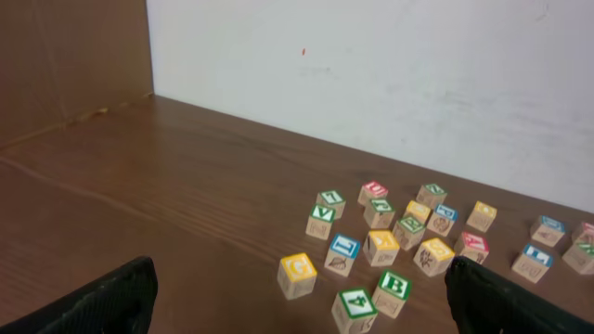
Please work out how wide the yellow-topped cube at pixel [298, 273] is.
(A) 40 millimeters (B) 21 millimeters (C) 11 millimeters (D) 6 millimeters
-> (A)
